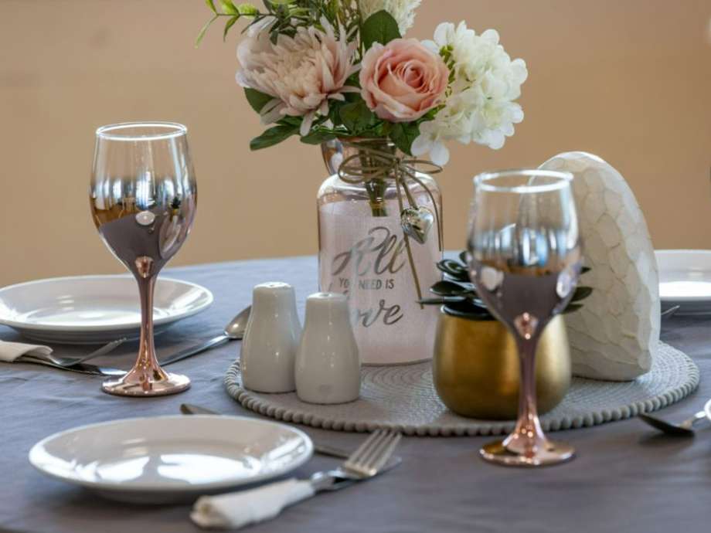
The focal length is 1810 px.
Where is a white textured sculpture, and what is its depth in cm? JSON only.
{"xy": [611, 275], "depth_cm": 141.9}
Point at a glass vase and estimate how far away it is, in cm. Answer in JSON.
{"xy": [378, 254], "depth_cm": 150.1}
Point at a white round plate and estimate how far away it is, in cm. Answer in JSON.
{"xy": [171, 456], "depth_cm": 124.8}
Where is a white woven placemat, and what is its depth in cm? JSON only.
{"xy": [433, 419], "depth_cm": 133.2}
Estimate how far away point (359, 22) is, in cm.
148.5
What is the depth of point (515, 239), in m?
1.221
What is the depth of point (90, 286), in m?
1.808
